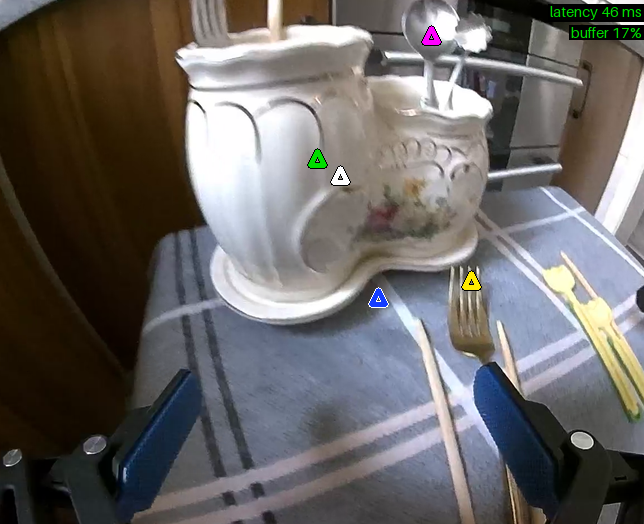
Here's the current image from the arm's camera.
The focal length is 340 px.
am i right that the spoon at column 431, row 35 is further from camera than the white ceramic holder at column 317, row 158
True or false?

True

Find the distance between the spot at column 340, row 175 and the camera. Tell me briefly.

Somewhere near 13.7 cm.

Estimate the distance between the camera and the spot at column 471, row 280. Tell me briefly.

Looks like 21.8 cm.

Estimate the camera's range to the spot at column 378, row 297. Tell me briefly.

The depth is 21.9 cm.

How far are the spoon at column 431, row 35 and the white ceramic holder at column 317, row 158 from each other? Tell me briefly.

My estimate is 15.0 cm.

